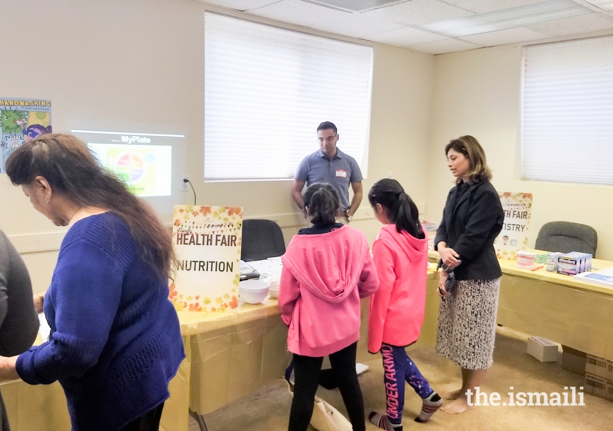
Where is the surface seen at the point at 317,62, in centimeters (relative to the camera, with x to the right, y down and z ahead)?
(10, -135, 400)

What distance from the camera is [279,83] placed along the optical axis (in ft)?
12.5

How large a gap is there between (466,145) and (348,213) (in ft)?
5.86

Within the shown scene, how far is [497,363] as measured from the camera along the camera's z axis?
10.3 feet

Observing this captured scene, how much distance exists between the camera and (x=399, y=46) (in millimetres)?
4508

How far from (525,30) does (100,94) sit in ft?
11.0

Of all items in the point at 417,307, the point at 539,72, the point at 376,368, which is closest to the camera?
the point at 417,307

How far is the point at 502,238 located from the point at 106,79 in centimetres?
278

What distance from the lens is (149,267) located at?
43.0 inches

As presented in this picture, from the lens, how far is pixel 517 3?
3029 mm

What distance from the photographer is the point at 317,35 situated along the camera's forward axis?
3906mm

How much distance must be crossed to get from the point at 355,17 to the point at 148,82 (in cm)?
162

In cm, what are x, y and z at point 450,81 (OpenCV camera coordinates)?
(153, -142, 480)

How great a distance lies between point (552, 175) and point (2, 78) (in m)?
4.31

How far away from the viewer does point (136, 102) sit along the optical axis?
3.02 m

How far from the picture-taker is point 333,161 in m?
3.85

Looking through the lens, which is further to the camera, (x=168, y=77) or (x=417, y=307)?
(x=168, y=77)

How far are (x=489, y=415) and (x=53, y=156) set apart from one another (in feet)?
8.03

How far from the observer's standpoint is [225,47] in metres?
3.45

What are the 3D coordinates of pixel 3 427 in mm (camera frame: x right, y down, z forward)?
(-686, 481, 1025)

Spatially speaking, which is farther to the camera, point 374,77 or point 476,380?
point 374,77

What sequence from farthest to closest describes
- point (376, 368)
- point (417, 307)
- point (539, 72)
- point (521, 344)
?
1. point (539, 72)
2. point (521, 344)
3. point (376, 368)
4. point (417, 307)

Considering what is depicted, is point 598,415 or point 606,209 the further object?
point 606,209
